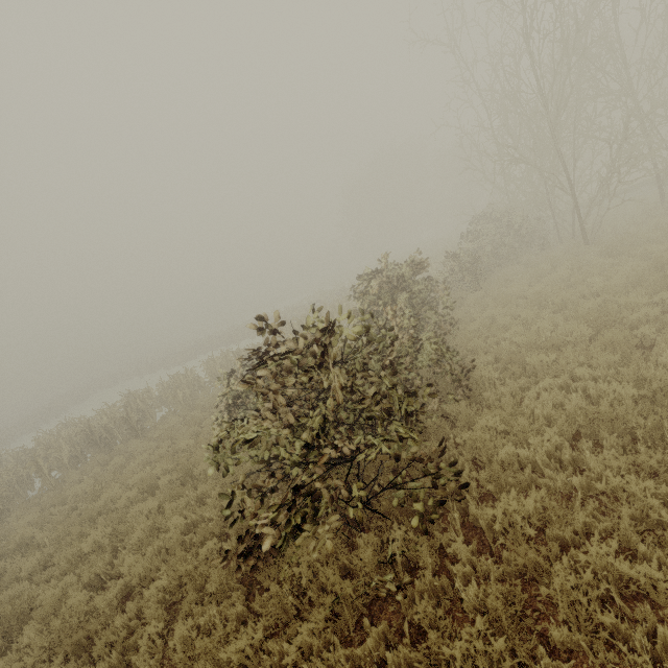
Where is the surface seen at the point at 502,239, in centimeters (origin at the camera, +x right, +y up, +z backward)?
(886, 497, -1756)

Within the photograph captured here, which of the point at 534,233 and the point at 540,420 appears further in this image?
the point at 534,233

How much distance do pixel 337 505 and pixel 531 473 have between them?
11.2 feet

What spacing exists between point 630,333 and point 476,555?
6.31 metres

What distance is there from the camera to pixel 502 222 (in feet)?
61.8

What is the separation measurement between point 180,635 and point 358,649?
2724 millimetres

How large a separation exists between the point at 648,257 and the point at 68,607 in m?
18.0

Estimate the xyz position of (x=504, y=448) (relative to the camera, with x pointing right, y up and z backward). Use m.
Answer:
(2.72, -1.82, -5.33)

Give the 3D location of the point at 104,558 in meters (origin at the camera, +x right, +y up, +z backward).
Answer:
(-4.92, -4.83, -7.17)

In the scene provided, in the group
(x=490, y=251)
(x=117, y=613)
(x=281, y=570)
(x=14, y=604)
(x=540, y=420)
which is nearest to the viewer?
(x=281, y=570)

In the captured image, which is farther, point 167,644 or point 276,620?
point 167,644

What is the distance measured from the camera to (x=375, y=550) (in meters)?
4.99

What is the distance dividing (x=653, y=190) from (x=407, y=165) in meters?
33.3

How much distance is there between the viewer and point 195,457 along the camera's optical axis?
9.98 metres

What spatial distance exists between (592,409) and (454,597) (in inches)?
136

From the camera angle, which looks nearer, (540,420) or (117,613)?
(540,420)

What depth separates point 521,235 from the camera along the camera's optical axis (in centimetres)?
1764

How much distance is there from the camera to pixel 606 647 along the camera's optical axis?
123 inches

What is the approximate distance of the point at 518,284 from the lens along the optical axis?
13367 mm

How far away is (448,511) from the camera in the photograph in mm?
5238

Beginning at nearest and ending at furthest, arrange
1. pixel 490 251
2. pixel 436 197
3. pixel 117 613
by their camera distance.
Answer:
pixel 117 613 < pixel 490 251 < pixel 436 197
